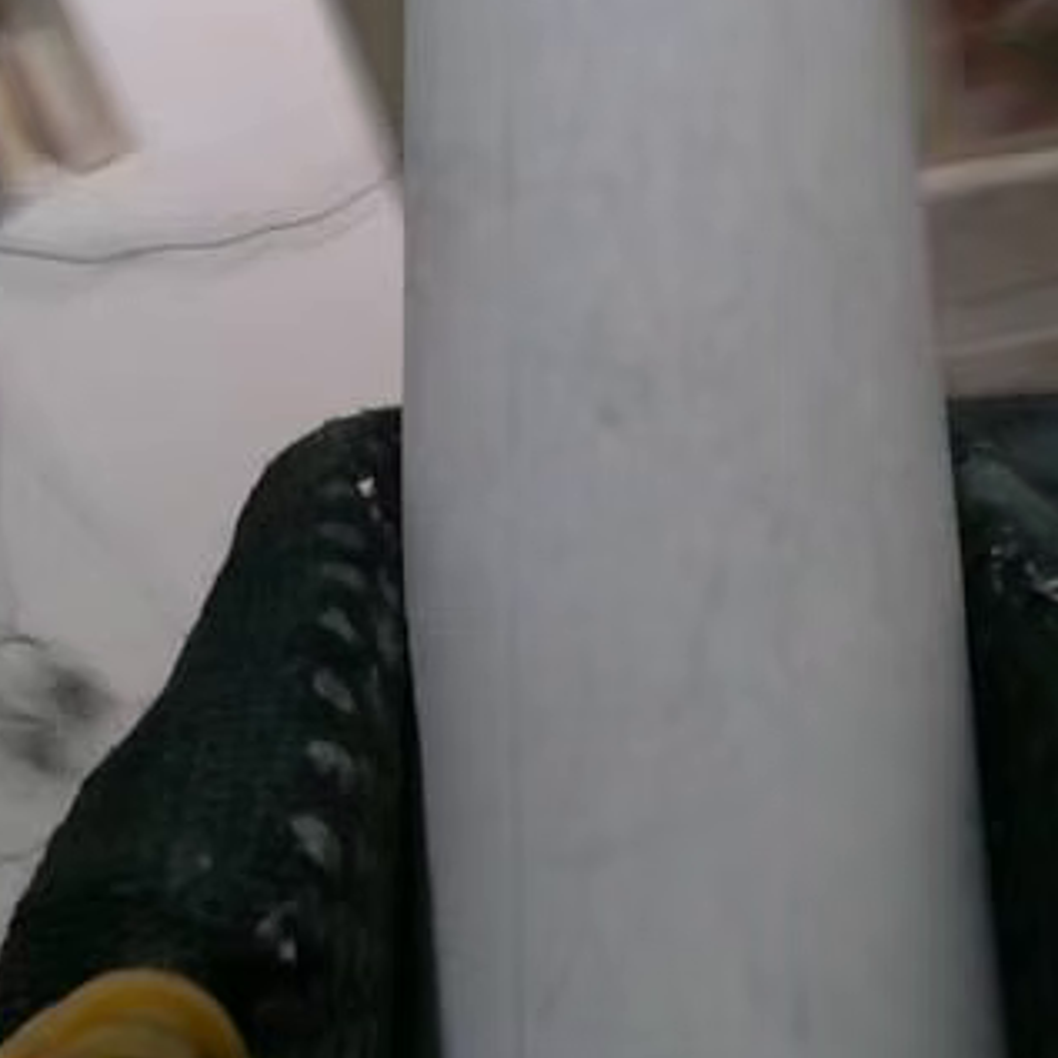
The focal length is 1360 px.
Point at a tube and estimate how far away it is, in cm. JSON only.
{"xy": [669, 455], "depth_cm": 6.8}
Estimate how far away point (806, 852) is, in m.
0.07
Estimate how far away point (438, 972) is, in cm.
7.0
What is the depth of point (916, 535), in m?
0.07
